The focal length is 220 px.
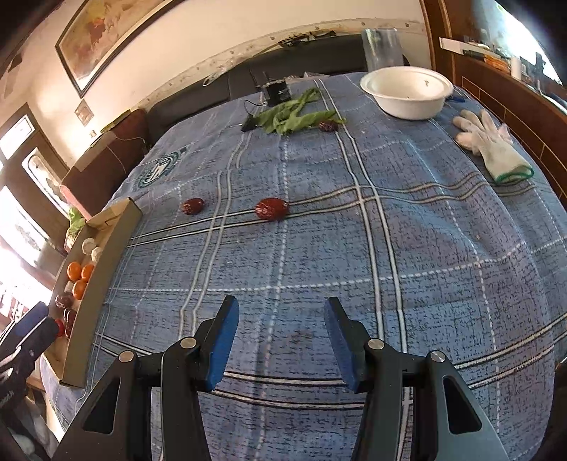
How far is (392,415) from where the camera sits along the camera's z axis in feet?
0.132

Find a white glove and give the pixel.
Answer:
(493,145)

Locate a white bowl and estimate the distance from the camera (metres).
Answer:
[408, 92], 0.253 metres

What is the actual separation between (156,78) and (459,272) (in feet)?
6.731

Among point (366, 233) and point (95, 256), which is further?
point (95, 256)

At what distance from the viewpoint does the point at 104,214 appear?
0.319 meters

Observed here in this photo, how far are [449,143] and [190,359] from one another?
0.308m

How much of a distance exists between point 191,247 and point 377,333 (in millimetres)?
192

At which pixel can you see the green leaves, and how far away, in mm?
(301, 122), 284 mm

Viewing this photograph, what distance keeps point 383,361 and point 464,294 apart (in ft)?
0.325

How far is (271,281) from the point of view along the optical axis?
0.164 m

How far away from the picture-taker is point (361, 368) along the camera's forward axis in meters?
0.064

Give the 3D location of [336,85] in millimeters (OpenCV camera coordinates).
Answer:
(131, -369, 393)

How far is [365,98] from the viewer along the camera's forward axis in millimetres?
309

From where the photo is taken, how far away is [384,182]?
18.6cm

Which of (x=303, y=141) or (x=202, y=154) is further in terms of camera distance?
(x=202, y=154)

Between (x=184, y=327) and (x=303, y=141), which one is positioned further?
(x=303, y=141)

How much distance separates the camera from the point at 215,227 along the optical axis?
0.224 metres

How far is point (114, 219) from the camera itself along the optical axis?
322 mm

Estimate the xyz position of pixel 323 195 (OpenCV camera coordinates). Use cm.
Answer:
(4.0, -4.6, 19.7)
